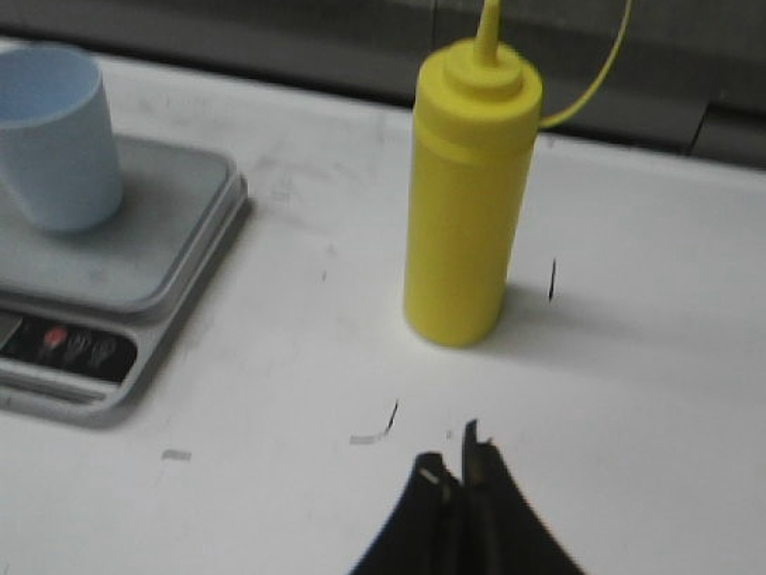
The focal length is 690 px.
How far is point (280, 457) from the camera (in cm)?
37.8
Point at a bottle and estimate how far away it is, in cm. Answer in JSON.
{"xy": [476, 110], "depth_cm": 33.1}
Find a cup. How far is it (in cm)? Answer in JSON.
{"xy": [61, 174], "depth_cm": 38.3}
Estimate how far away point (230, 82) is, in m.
0.609
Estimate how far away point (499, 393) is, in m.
0.419
